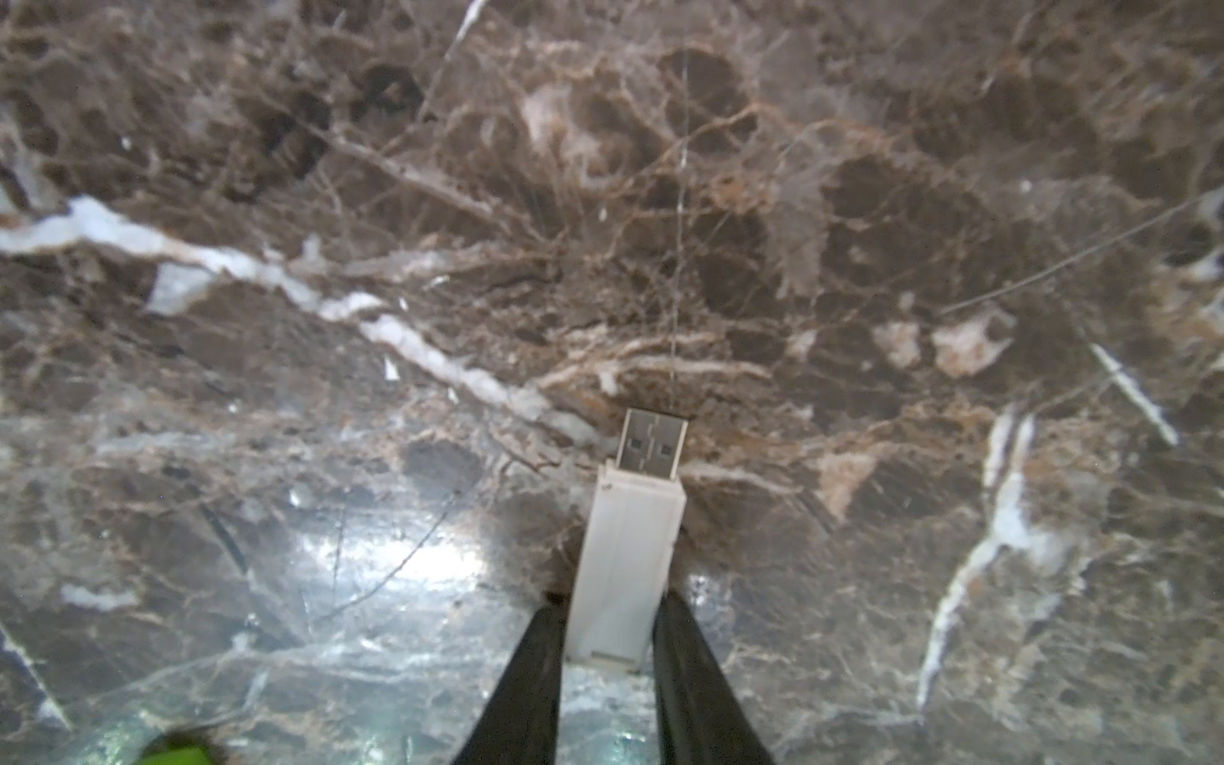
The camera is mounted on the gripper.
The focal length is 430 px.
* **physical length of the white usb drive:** 5 cm
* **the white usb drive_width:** 2 cm
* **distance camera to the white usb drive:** 8 cm
